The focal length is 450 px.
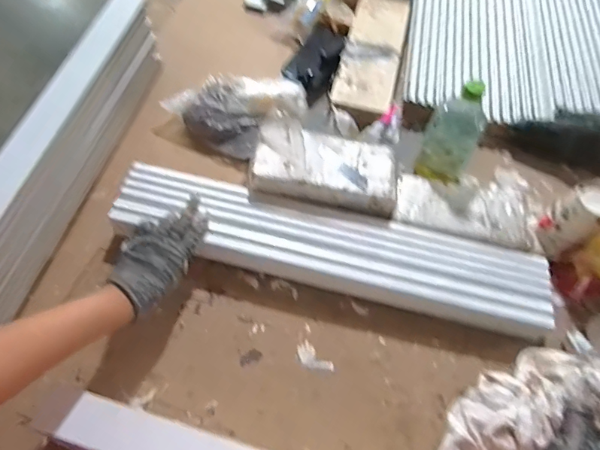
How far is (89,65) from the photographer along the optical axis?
0.632m

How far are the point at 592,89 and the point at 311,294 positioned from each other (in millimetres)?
690

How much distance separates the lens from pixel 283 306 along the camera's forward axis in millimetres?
671

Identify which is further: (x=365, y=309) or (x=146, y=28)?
(x=146, y=28)

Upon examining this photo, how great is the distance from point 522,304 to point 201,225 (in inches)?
18.67

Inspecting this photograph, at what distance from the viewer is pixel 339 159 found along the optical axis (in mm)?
711

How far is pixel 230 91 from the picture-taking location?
803 millimetres

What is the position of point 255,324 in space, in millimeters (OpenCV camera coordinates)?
(-66, 145, 653)

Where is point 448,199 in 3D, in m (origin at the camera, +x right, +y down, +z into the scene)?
(0.234, -0.041, 0.728)

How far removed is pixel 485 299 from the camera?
0.674 m

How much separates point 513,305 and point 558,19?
770mm

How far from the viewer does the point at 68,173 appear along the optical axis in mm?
632

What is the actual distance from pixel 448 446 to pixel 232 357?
0.301 metres

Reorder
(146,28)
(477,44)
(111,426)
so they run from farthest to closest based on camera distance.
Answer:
(477,44) > (146,28) > (111,426)

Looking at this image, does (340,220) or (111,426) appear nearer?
(111,426)

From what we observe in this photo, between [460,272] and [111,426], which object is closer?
[111,426]

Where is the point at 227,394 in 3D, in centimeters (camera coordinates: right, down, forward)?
(-9.8, 22.7, 60.3)

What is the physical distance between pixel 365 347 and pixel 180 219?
1.068ft

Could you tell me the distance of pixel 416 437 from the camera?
1.942 feet

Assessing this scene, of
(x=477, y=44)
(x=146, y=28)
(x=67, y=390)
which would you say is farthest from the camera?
(x=477, y=44)

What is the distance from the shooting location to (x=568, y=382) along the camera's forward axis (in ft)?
1.365

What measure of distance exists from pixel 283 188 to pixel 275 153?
2.32 inches

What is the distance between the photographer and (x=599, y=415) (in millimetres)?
409
